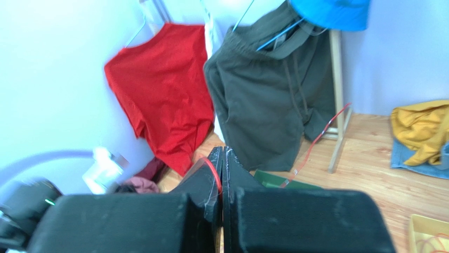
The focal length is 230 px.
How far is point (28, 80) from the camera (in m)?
0.630
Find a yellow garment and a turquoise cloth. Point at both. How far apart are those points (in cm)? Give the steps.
Yellow garment: at (420, 119), depth ~ 58.3 cm
Turquoise cloth: at (401, 153), depth ~ 61.6 cm
Gap across the image ~ 9.4 cm
Depth gap = 61.6 - 58.3 = 3.3 cm
Straight-line distance = sqrt(gap across the image**2 + depth gap**2) = sqrt(9.4**2 + 3.3**2) = 10.0 cm
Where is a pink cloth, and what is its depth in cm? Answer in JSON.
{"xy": [145, 186], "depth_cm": 82.1}
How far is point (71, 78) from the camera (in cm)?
70.9
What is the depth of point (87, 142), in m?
0.776
